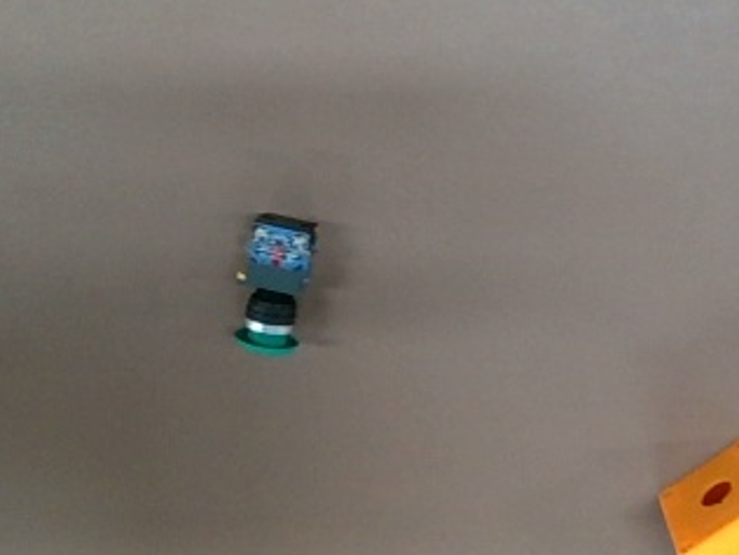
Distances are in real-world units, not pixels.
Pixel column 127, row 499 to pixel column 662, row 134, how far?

0.417 m.

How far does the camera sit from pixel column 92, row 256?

0.576 m.

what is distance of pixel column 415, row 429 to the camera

0.578 m.

